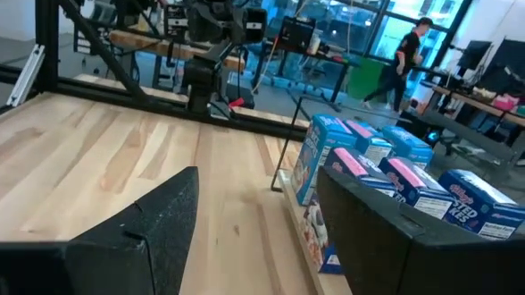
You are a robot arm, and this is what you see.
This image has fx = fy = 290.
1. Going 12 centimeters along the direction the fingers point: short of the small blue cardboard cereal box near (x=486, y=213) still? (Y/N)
Y.
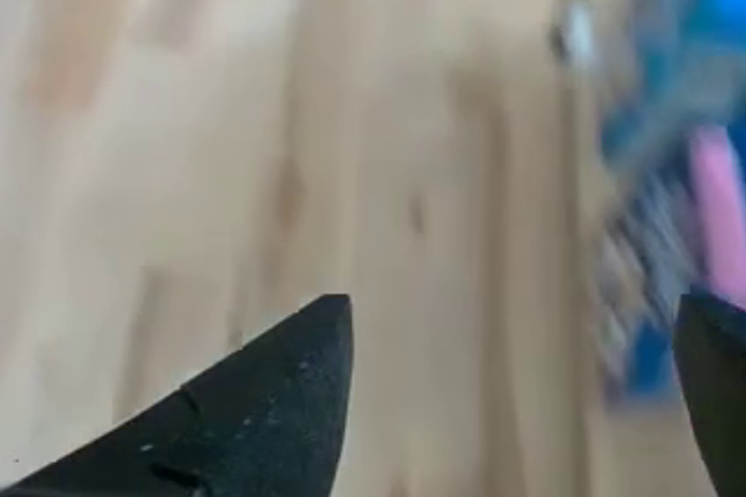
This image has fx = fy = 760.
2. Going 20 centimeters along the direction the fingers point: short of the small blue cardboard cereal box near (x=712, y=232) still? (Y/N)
N.
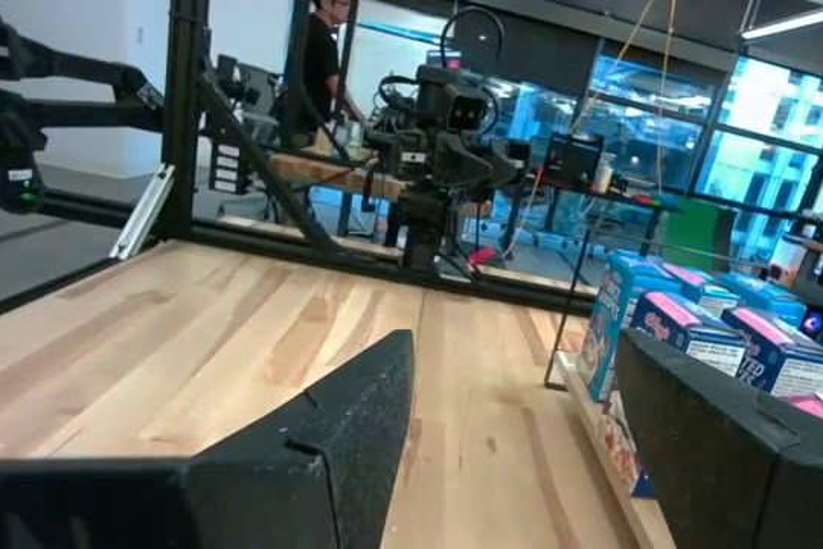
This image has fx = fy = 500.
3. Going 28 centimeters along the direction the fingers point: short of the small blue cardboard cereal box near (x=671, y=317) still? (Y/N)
N.
